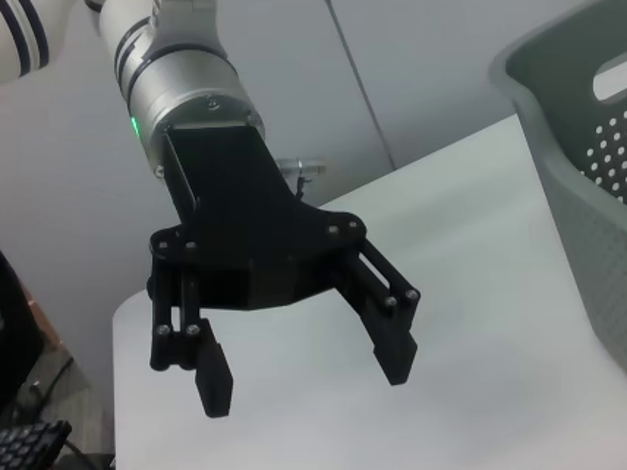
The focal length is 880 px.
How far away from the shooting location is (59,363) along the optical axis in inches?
88.40

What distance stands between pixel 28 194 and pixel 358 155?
13.20 inches

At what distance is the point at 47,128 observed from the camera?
86.8 centimetres

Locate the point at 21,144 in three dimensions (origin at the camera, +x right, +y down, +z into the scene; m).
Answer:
(-0.285, -0.089, 0.874)

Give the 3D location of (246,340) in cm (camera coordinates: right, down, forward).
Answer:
(-5.4, 8.5, 71.7)

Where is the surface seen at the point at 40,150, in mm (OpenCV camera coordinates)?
(-268, -84, 878)

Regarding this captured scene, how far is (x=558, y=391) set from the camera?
53.1 cm

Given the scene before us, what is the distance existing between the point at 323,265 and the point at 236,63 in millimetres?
484

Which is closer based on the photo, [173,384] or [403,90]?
[173,384]

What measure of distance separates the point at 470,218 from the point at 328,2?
264 mm

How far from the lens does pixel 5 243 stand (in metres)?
0.925

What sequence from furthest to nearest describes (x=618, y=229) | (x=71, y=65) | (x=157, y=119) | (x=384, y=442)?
(x=71, y=65) → (x=384, y=442) → (x=157, y=119) → (x=618, y=229)

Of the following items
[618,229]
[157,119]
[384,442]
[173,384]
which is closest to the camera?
[618,229]

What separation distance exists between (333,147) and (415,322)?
310 millimetres

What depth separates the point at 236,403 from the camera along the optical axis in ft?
2.142

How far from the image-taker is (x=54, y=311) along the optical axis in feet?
3.174

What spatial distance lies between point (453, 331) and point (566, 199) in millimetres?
207

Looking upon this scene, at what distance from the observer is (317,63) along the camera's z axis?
866 millimetres

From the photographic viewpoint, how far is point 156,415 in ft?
2.236

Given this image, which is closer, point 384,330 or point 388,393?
point 384,330

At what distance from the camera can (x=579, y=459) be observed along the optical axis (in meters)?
0.484

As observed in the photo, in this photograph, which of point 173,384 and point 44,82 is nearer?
point 173,384

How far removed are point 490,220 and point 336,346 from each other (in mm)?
168
